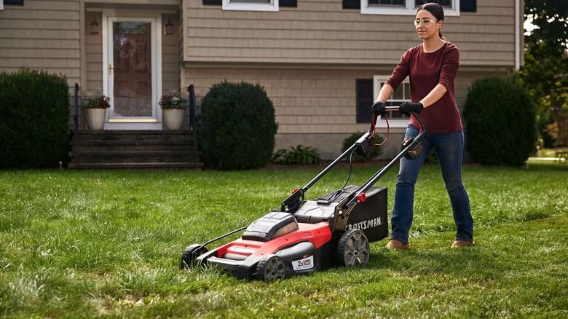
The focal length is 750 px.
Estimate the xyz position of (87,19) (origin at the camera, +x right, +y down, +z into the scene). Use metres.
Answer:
(-4.07, -2.90, 15.54)

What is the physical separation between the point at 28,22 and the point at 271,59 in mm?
4851

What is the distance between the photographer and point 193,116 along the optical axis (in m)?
14.6

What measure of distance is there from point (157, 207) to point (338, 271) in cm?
328

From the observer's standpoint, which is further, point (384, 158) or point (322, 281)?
point (384, 158)

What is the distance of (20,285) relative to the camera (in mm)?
4160

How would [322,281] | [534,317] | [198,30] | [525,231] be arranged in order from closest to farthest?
1. [534,317]
2. [322,281]
3. [525,231]
4. [198,30]

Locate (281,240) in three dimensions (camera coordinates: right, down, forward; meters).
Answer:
(-0.02, 0.52, 4.80)

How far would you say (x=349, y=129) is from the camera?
1641cm

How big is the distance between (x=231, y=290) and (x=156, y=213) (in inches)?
126

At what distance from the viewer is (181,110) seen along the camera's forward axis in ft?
49.4

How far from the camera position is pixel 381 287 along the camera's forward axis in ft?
14.8

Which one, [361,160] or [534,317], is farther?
[361,160]

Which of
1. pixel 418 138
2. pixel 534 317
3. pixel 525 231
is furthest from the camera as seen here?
pixel 525 231

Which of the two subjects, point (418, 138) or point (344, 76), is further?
point (344, 76)

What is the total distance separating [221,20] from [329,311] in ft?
38.2

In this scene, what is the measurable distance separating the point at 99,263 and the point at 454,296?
2.32 meters

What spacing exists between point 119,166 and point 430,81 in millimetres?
8652

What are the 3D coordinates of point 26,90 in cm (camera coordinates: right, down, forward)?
(-447, -119, 1305)

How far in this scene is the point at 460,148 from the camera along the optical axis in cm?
597

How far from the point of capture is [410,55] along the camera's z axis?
6.05 m

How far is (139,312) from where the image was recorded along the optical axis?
386cm

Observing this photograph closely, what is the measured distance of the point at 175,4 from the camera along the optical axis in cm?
1545
